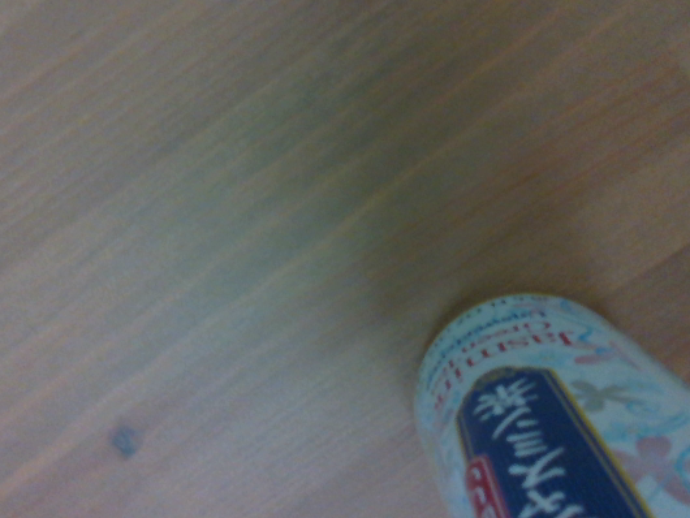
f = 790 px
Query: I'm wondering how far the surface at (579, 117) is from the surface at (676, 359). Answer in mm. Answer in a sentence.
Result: The segment joining the surface at (676, 359) and the surface at (579, 117) has a length of 72 millimeters.
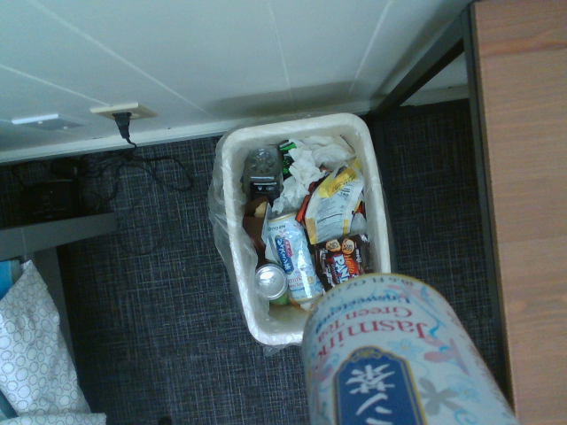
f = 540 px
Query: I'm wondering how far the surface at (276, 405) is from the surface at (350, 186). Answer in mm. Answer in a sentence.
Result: The segment joining the surface at (350, 186) and the surface at (276, 405) has a length of 635 millimeters.
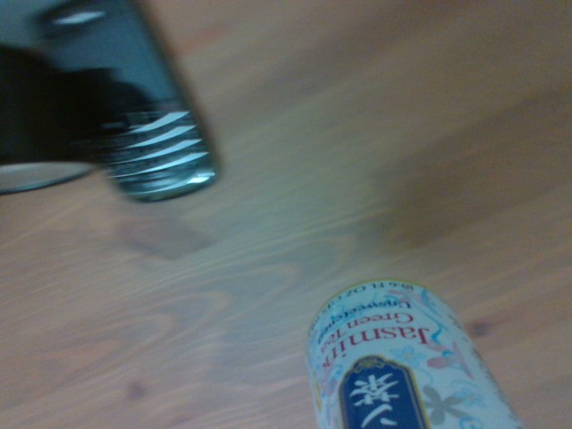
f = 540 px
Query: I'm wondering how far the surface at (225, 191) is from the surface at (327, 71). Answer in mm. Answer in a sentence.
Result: The segment joining the surface at (327, 71) and the surface at (225, 191) has a length of 88 millimeters.
